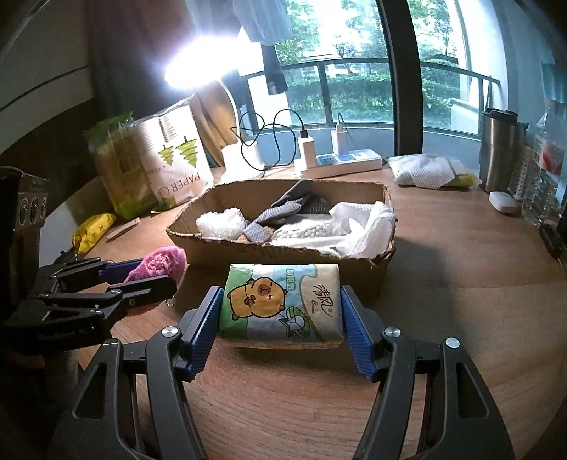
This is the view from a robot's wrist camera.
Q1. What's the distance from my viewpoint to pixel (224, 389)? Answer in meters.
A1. about 0.152 meters

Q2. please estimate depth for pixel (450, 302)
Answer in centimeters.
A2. about 16.6 centimeters

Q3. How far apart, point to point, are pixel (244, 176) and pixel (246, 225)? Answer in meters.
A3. about 0.223 meters

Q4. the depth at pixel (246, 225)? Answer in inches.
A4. about 12.0 inches

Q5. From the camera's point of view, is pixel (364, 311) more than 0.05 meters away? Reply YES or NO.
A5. YES

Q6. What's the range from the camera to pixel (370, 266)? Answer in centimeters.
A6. about 15.7 centimeters

